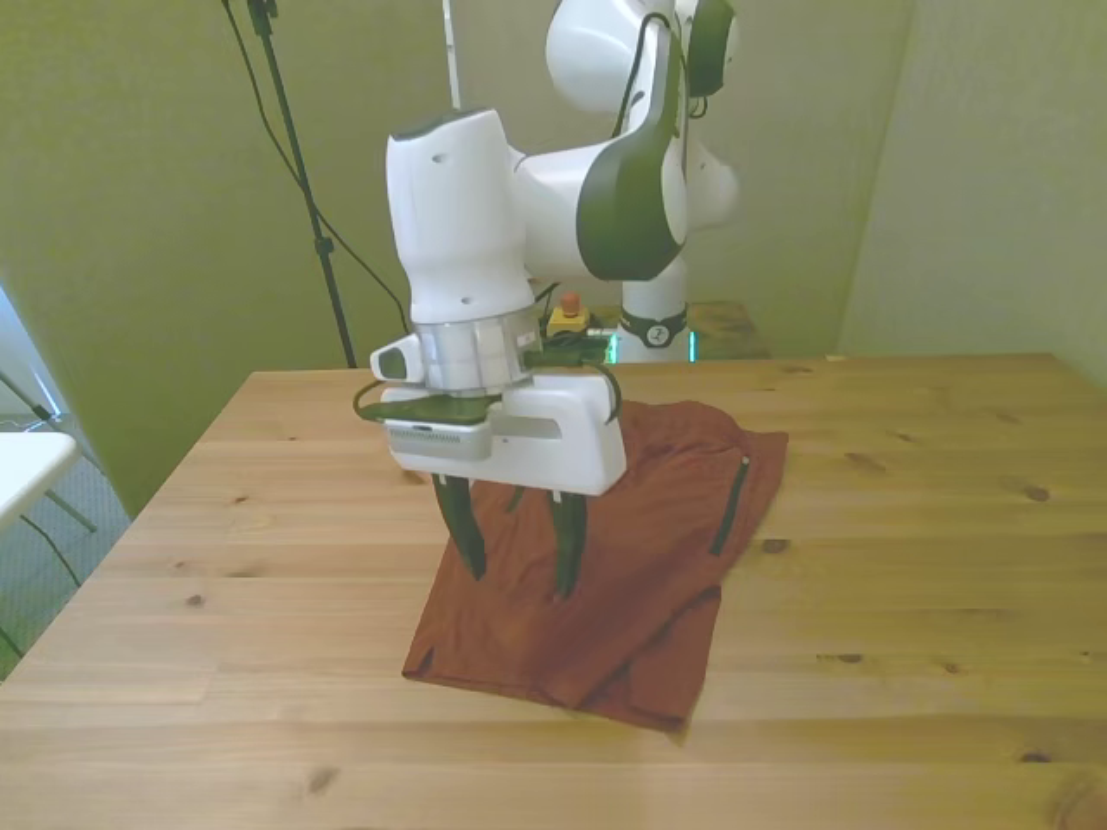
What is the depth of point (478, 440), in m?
0.498
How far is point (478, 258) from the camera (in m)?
0.429
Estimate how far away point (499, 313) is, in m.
0.443
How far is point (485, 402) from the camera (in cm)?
47.1
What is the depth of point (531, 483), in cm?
48.2
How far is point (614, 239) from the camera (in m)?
0.455
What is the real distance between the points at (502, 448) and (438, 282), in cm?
12.5
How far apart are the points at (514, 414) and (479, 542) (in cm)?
14.9
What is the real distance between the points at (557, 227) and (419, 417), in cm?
17.8
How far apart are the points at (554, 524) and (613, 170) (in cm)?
24.7
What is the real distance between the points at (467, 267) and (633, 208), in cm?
11.6
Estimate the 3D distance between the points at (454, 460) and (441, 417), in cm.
3.4
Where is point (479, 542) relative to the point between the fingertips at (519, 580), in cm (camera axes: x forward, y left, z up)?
1.7, 3.4, 2.7
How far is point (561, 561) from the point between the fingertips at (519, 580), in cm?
6.5
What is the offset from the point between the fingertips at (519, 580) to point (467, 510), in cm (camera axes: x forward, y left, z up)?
0.2, 4.2, 5.5
